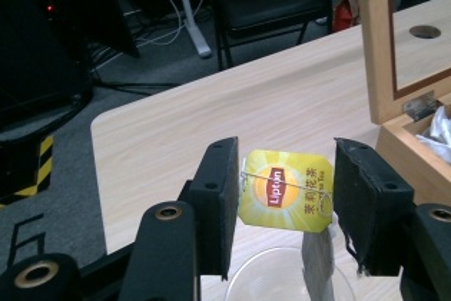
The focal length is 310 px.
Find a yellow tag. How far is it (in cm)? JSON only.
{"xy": [287, 189], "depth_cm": 10.7}
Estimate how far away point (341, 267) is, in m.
0.271
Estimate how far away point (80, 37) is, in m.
1.778
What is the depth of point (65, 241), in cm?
107.1
